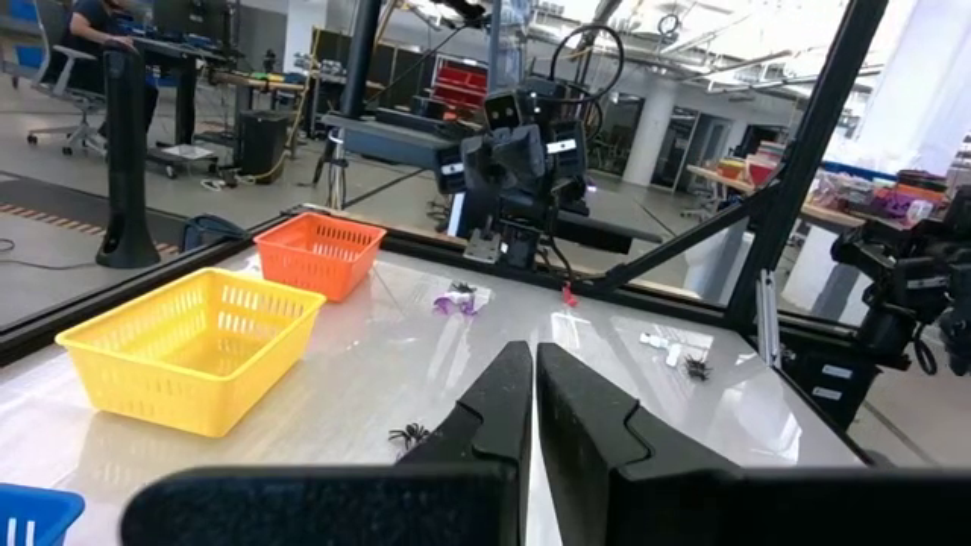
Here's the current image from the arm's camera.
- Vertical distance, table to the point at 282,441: 0.0 in
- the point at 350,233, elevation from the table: 1.4 in
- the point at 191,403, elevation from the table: 1.2 in
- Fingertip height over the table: 7.6 in
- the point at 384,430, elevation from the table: 0.0 in
